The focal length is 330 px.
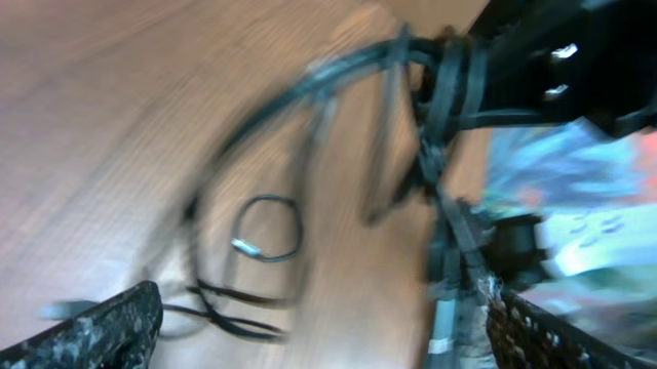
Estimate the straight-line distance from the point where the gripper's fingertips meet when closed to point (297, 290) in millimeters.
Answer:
338

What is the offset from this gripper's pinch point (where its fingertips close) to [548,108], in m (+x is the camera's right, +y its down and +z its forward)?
(0.110, -0.072, 0.069)

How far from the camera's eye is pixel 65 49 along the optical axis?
41.1cm

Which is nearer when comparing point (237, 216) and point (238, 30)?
point (237, 216)

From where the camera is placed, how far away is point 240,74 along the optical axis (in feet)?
1.711

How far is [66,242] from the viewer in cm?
33.0

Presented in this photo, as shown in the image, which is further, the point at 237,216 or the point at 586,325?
the point at 586,325

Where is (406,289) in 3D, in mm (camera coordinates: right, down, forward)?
(112, 154, 489)

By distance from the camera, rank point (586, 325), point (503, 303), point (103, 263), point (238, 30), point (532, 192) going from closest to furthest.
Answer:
point (503, 303) < point (103, 263) < point (238, 30) < point (532, 192) < point (586, 325)

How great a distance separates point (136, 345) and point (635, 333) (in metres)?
1.820

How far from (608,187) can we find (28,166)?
123.5cm

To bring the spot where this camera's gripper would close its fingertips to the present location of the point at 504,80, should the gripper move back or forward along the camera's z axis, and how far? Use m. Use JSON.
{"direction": "forward", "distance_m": 0.062}

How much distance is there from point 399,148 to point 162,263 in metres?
0.433

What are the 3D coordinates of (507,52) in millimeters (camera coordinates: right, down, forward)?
(77, -57, 144)

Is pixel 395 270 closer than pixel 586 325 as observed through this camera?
Yes

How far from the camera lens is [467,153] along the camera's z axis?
70.6cm

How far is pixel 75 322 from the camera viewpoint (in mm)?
67

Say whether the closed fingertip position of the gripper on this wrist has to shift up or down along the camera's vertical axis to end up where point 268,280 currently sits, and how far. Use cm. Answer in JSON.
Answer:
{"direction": "down", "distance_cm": 8.2}

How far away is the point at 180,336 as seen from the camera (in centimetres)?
34.0

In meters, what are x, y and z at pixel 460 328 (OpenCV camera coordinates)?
(0.177, 0.195, 0.450)

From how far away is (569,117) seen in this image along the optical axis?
6.58 inches

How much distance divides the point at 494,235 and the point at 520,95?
1.050ft

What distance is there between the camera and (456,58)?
0.488ft

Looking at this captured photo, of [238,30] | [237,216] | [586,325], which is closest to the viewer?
[237,216]

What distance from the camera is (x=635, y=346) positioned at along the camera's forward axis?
134.5 cm

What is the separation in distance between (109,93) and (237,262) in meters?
0.266

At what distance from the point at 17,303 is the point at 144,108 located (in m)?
0.247
